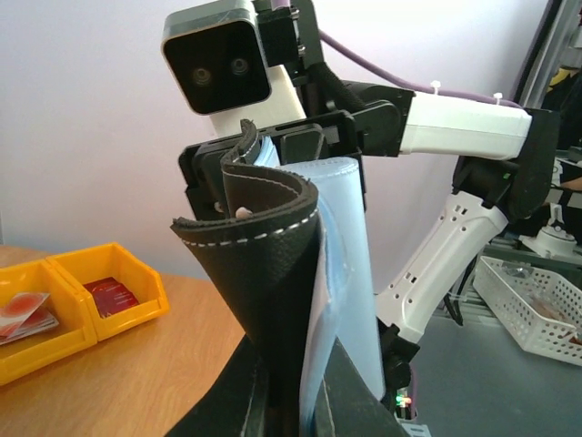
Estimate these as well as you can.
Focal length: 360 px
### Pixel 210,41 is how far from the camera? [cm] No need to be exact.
roughly 16 cm

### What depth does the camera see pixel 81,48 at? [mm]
roughly 636 mm

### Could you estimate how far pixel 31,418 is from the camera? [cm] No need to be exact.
roughly 41 cm

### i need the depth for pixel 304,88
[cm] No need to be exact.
roughly 27 cm

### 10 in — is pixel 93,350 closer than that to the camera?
no

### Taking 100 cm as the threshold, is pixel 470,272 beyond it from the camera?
no

